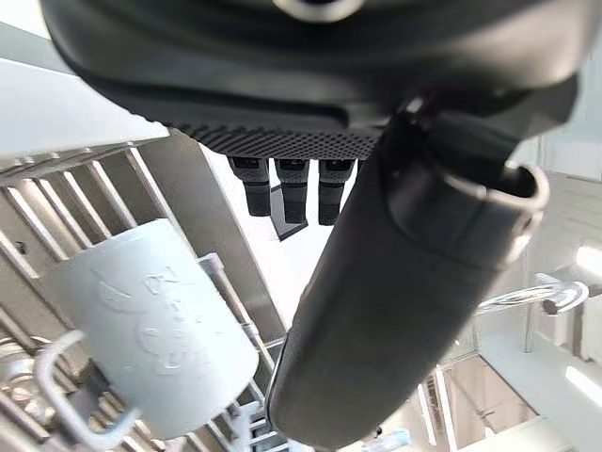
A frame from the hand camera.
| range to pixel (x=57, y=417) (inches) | 5 |
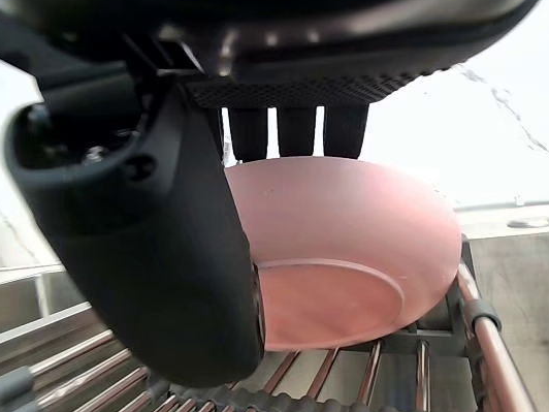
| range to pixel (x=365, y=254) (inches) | 4 |
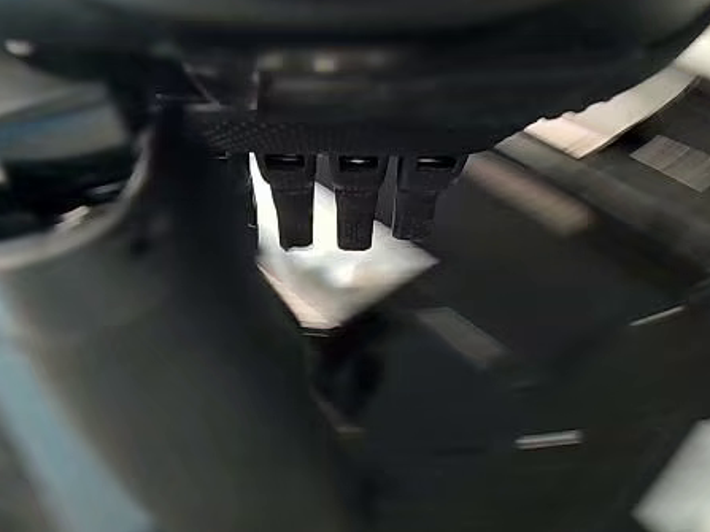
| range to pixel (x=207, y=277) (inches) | 2 |
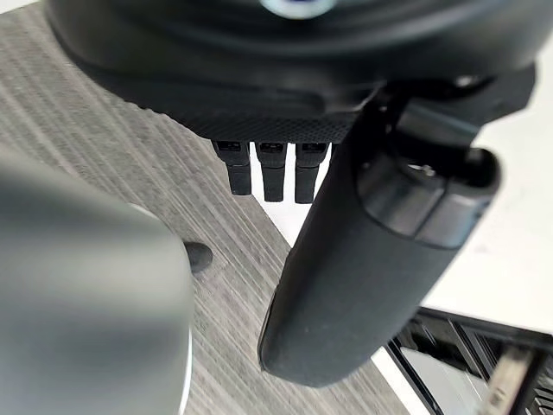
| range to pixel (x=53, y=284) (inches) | 4 |
